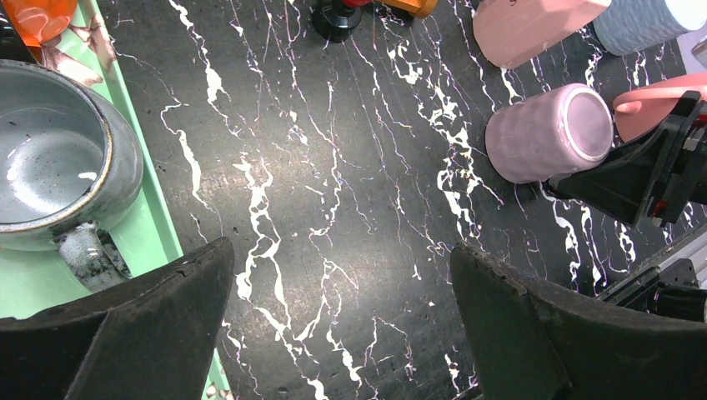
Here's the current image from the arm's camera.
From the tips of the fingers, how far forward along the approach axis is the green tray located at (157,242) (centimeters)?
6.0 cm
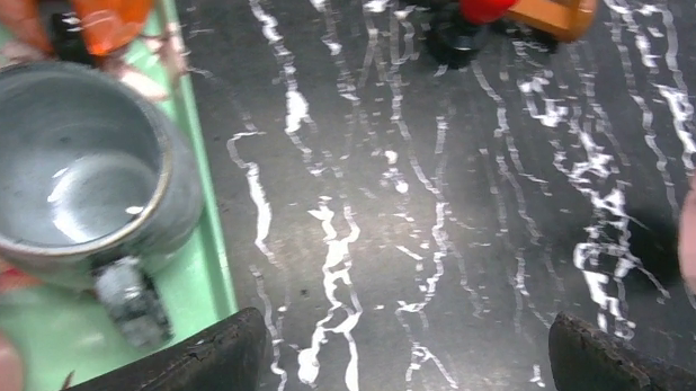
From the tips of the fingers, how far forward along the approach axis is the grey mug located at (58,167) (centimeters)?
12.1 cm
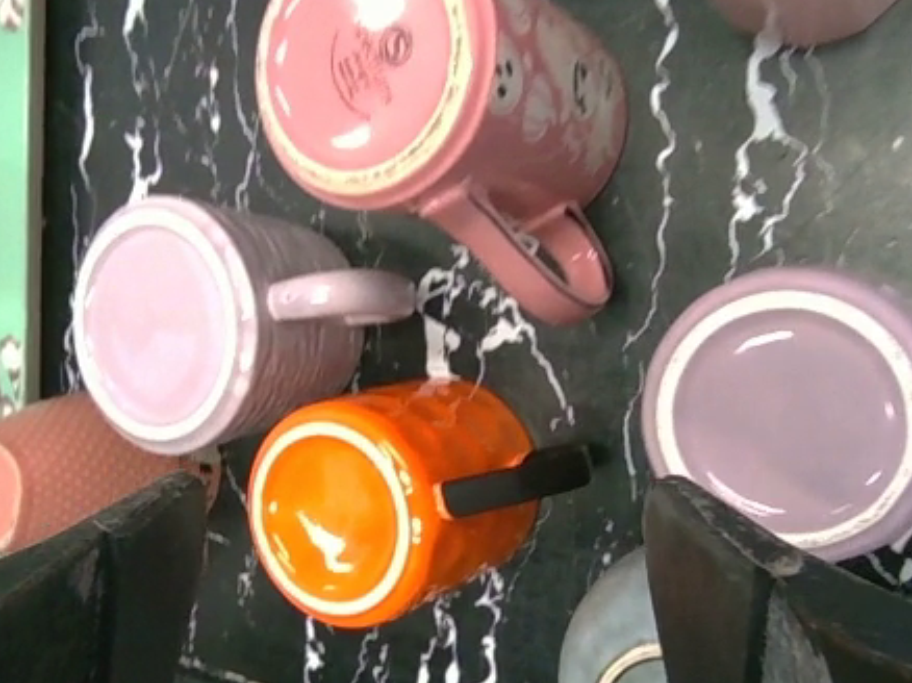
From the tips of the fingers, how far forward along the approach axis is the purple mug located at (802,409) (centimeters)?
6.6 cm
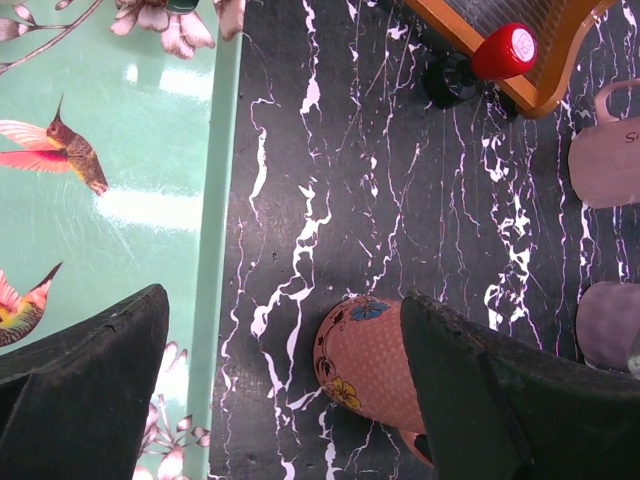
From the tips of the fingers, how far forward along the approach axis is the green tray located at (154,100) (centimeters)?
15.0 cm
